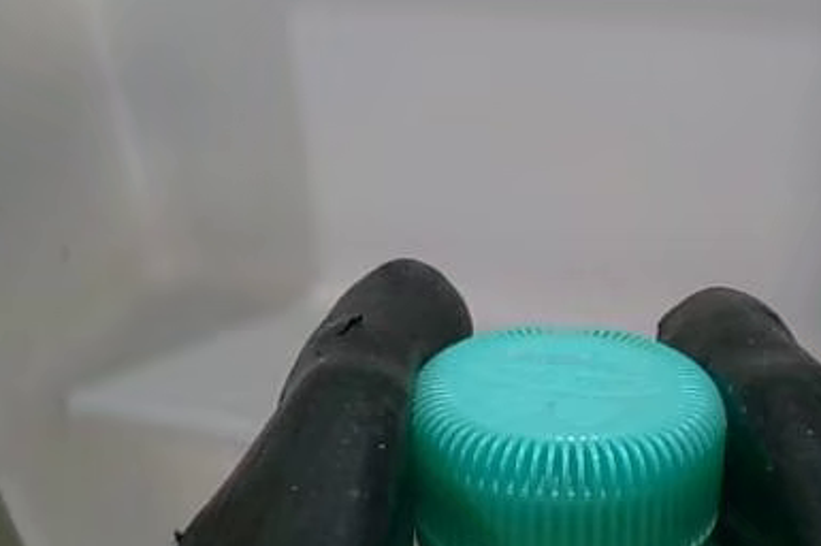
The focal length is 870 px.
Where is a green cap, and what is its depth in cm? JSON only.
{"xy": [568, 444], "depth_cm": 6.9}
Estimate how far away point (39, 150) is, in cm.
25.6
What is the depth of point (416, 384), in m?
0.081
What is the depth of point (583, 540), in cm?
6.9
